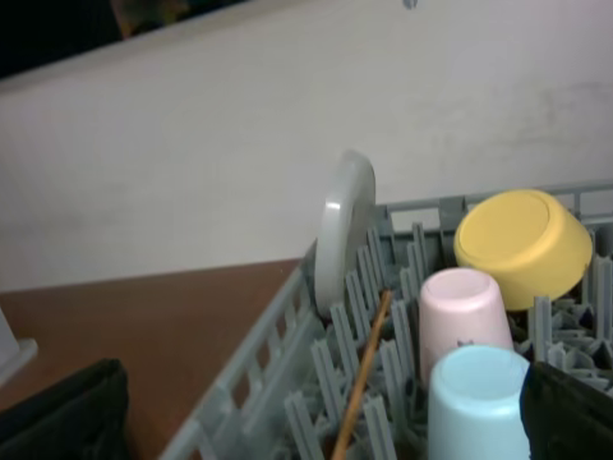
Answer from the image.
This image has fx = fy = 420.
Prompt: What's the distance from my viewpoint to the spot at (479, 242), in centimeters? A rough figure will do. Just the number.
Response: 36

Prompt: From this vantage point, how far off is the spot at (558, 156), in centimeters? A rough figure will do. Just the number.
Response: 55

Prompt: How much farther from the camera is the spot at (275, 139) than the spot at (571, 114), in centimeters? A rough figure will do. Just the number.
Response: 11

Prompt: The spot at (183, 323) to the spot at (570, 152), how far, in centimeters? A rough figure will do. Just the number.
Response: 57

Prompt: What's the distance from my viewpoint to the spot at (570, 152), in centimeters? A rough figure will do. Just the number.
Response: 54

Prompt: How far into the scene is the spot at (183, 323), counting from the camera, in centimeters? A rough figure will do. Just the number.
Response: 57

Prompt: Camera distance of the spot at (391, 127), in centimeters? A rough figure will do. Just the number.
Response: 59

